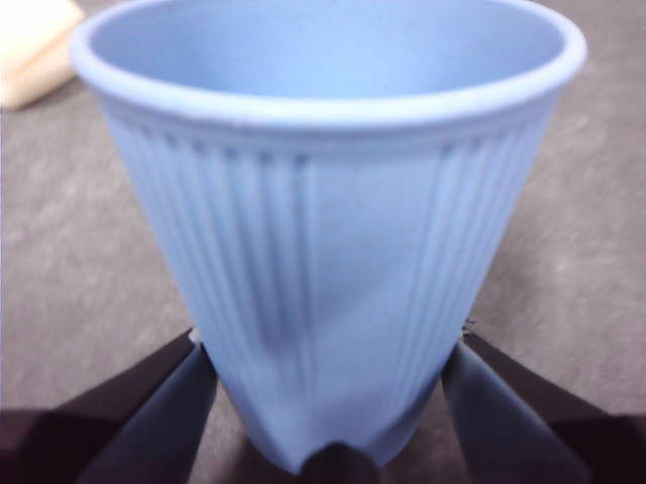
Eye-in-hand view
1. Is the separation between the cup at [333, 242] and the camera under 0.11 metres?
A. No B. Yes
B
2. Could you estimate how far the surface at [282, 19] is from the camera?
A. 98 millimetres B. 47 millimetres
A
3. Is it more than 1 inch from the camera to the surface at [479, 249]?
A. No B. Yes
B
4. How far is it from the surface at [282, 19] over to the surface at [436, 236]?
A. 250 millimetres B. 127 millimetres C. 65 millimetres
C
